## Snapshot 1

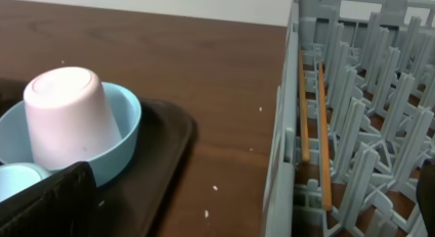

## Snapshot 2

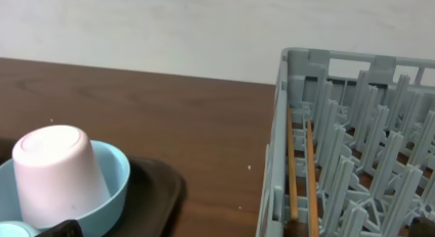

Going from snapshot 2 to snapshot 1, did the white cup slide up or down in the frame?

up

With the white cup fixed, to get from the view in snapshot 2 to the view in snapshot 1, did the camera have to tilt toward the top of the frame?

no

